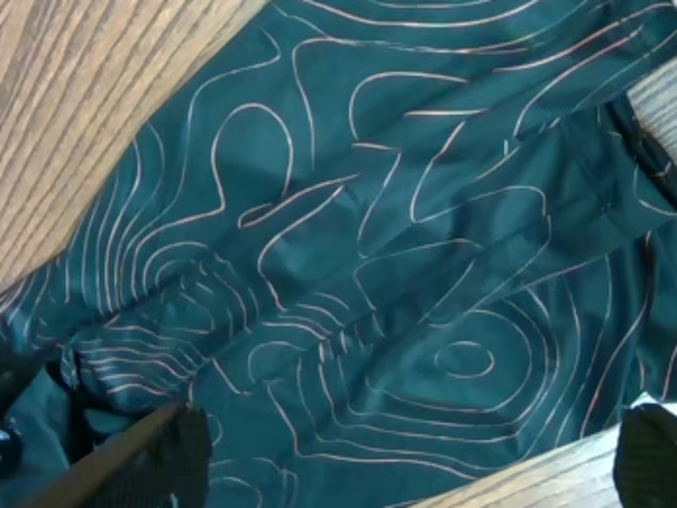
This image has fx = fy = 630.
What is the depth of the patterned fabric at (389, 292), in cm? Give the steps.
Physical span ~ 24.5 cm
Edges: (188, 83), (542, 451)
Apparent span = sqrt((542 - 188)**2 + (451 - 83)**2) = 511 px
Distance = focal length * physical span / apparent span = 630 * 24.5 / 511 = 30.2 cm
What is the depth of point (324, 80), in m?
0.273
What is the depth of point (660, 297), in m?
0.256
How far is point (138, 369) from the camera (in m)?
0.382
